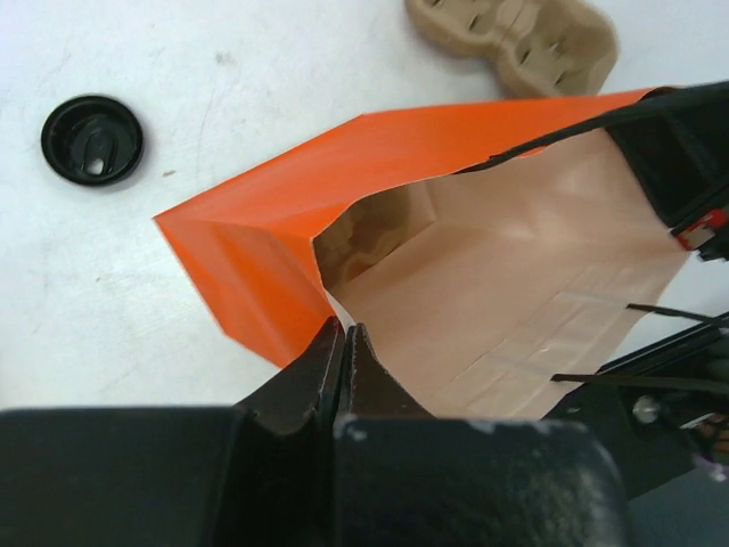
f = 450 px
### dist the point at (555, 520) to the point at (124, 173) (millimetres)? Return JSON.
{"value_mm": 463}

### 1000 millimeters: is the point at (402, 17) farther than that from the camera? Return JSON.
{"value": false}

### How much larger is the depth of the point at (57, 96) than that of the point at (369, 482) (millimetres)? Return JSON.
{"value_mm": 401}

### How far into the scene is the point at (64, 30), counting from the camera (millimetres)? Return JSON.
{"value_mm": 433}

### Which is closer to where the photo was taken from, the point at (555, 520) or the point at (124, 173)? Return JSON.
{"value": "point at (555, 520)"}

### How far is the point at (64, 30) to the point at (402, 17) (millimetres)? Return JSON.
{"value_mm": 339}

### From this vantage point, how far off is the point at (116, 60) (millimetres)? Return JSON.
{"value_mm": 438}

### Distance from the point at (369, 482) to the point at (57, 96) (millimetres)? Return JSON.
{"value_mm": 534}

